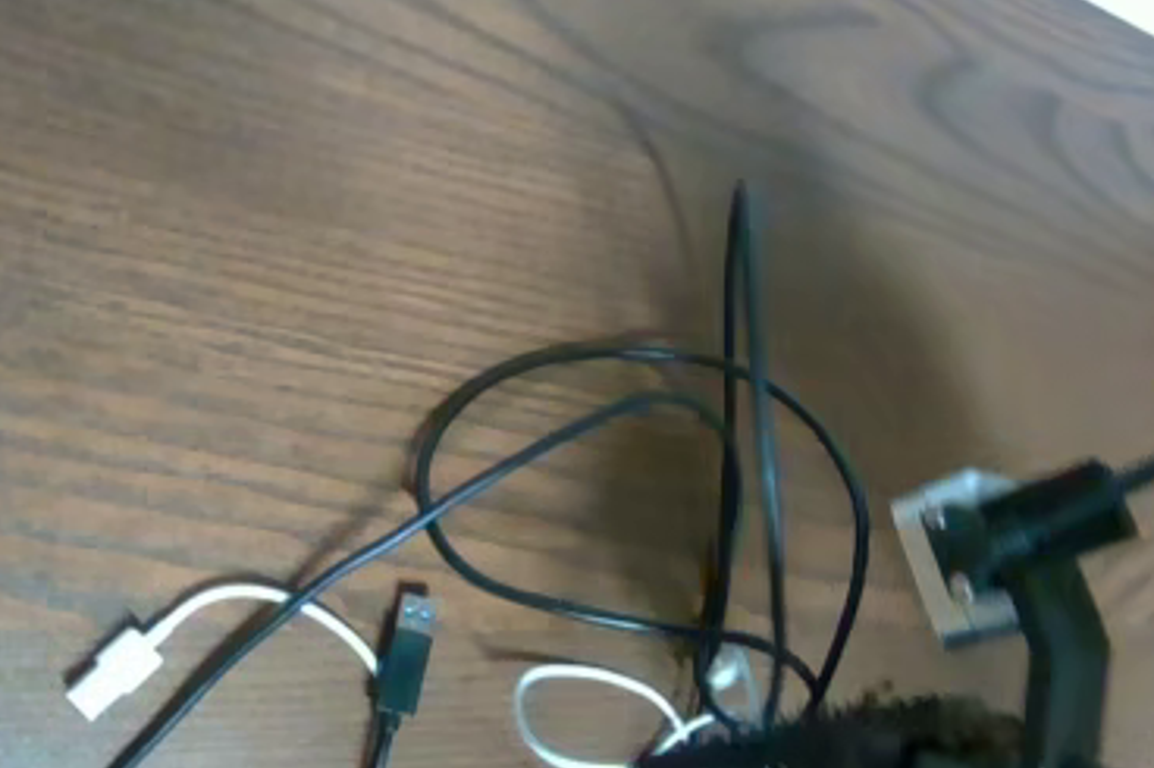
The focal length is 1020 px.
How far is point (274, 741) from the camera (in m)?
0.323
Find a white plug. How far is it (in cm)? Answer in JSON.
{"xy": [123, 666], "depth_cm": 29.9}
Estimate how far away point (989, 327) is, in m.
0.513
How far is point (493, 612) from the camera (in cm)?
36.5
